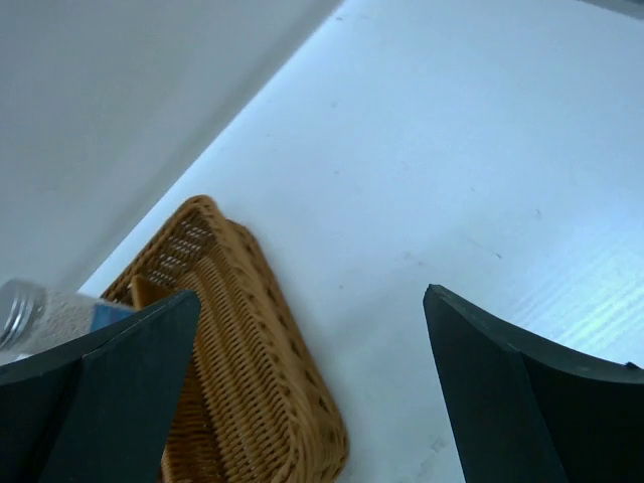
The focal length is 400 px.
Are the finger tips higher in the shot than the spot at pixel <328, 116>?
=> no
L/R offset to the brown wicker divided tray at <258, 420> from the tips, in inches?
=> left: 1.9 inches
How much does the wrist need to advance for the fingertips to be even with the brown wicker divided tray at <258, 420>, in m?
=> ~0.015 meters
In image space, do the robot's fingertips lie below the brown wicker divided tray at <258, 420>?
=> no
